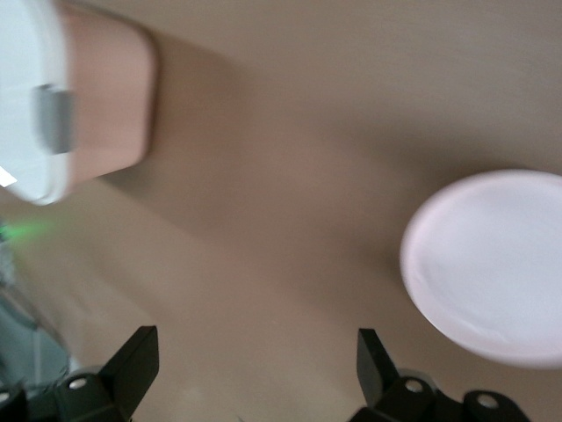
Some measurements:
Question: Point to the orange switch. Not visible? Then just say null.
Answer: null

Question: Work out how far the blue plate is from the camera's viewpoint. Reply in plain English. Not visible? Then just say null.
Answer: null

